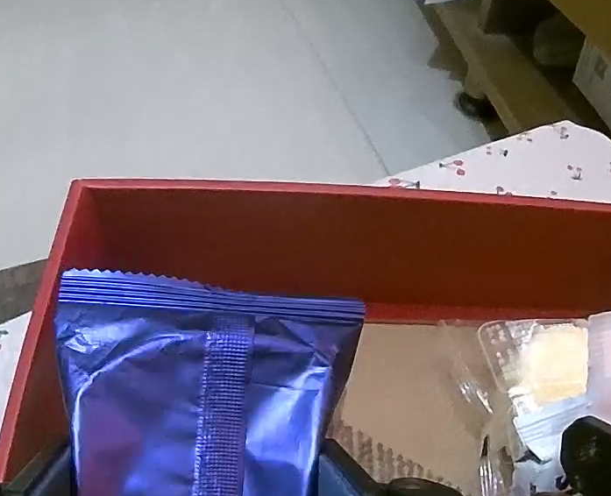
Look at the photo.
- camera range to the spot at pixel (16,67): 92.5 centimetres
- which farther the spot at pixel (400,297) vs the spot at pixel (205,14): The spot at pixel (205,14)
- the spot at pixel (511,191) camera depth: 34.9 centimetres
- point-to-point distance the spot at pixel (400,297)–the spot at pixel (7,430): 17.2 centimetres
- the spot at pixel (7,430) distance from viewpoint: 16.6 centimetres
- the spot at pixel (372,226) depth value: 25.1 centimetres
